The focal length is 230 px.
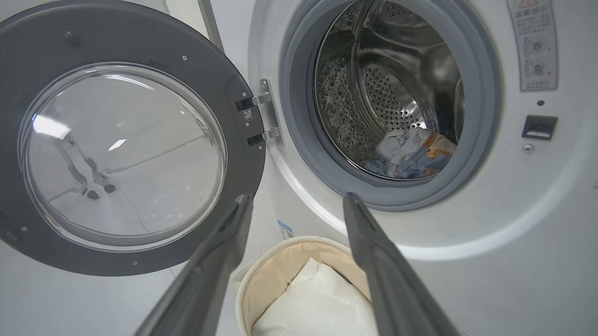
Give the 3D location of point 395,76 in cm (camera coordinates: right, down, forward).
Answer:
(23.9, -21.8, 55.8)

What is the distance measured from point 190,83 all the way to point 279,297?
1.456 ft

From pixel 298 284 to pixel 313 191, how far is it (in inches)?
7.99

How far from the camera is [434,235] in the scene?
1.031ft

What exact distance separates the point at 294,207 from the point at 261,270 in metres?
0.15

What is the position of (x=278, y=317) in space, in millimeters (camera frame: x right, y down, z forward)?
(-39, 298, 445)

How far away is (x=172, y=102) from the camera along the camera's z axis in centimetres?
35.5

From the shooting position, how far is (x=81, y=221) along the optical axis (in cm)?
33.7

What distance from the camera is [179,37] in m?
0.35

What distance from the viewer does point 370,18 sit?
520 millimetres

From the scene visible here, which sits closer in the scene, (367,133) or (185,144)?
(185,144)

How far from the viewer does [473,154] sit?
233 millimetres

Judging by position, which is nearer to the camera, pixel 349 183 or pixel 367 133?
pixel 349 183

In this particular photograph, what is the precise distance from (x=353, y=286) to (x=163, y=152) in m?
0.42

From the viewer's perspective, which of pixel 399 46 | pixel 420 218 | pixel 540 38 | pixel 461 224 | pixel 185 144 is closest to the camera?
pixel 540 38

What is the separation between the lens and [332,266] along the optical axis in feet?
1.56

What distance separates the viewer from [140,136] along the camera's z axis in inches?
13.69
